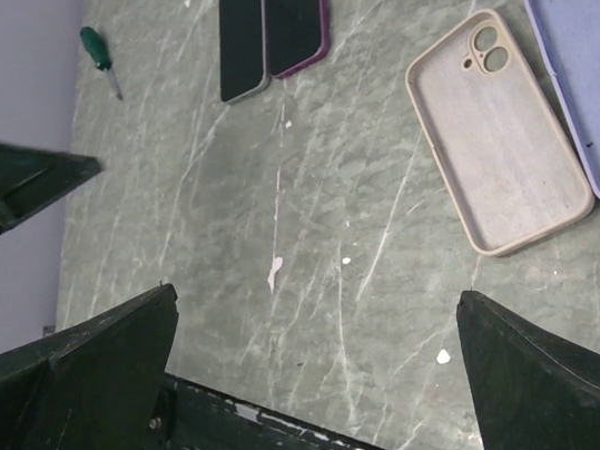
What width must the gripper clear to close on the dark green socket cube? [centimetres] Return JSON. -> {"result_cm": null}
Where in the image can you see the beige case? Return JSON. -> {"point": [499, 134]}
